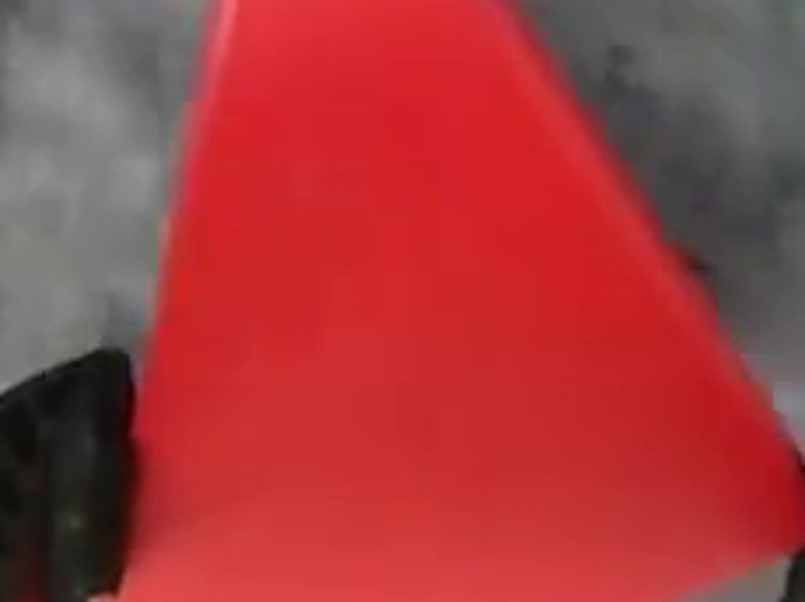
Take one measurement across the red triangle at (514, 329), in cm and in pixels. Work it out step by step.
Actual size ≈ 3.8 cm
Edges: (162, 266), (741, 370)
Apparent size = sqrt((741 - 162)^2 + (370 - 266)^2) = 588 px
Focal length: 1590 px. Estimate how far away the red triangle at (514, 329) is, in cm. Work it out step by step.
Depth = focal length * actual size / apparent size = 1590 * 3.8 / 588 = 10.3 cm
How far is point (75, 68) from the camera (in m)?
0.122
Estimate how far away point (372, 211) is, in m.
0.100
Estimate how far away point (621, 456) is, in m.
0.107
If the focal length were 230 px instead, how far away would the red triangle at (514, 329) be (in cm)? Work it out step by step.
Depth = focal length * actual size / apparent size = 230 * 3.8 / 588 = 1.5 cm
